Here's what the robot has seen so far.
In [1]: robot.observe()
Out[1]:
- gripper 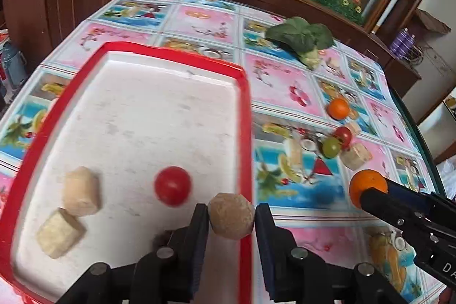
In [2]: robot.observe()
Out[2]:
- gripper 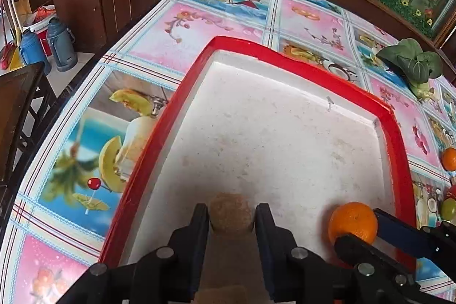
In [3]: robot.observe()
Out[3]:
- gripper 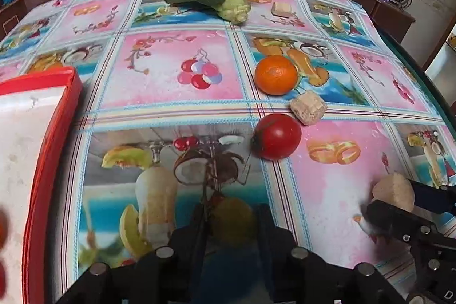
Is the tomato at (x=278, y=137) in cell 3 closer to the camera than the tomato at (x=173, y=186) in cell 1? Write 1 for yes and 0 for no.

1

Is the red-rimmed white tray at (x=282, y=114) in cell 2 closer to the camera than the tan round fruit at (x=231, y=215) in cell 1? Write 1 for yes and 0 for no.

0

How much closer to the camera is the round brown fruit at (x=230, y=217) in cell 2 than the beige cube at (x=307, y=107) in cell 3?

2.0 inches.

